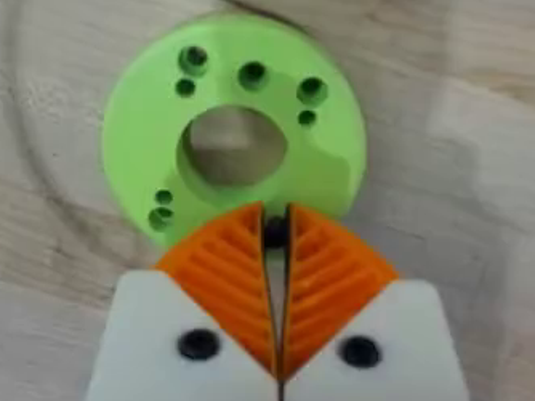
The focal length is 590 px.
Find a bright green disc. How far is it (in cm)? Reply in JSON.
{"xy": [234, 60], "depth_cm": 18.2}
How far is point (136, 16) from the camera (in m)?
0.196
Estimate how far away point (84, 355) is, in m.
0.258
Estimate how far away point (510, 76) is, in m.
0.203
